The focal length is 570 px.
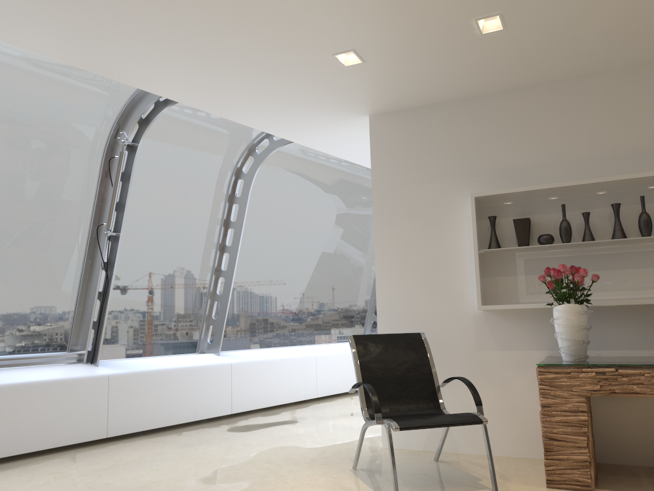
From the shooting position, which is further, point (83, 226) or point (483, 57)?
point (83, 226)

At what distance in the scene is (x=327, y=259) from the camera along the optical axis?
27.6 feet

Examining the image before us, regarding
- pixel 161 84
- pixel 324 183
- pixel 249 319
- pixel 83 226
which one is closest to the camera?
pixel 161 84

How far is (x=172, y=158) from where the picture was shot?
603 cm

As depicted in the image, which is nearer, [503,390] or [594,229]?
[594,229]

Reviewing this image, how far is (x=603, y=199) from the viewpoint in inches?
161

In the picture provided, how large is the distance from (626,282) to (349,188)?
4.84 metres

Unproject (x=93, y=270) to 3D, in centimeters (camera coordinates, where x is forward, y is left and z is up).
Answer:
(549, 226, -24)

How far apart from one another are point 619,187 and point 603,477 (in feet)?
6.50

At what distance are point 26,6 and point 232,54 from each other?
126 cm

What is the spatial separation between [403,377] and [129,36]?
2.99 m

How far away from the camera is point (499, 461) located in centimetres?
420

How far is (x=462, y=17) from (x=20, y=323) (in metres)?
4.52

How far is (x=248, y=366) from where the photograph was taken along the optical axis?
6738 mm

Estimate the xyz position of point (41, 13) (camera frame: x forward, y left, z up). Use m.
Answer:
(3.34, 1.68, 1.36)

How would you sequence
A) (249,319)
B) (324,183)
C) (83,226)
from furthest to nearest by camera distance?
(324,183) → (249,319) → (83,226)

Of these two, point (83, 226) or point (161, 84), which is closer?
point (161, 84)

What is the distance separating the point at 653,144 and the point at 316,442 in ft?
11.9

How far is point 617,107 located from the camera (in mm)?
4269

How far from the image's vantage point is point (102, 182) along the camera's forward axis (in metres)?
5.47

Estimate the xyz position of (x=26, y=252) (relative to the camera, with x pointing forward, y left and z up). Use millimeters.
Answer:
(5083, 2697, -60)

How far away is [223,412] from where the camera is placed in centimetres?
637

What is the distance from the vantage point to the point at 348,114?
5.10 metres
